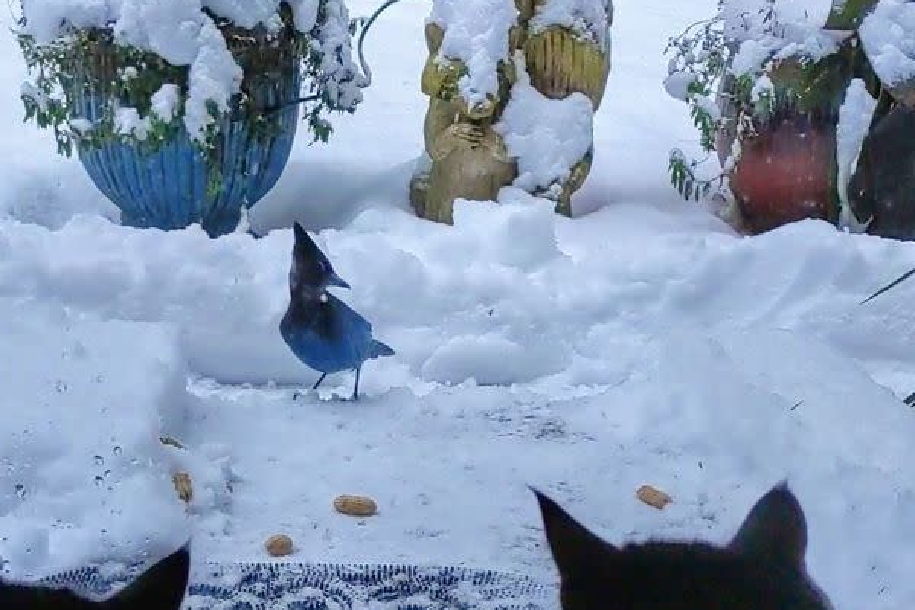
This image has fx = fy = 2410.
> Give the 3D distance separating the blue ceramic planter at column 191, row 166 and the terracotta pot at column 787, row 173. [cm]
83.7
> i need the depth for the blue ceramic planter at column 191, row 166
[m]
3.434
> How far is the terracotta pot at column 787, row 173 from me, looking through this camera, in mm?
3273
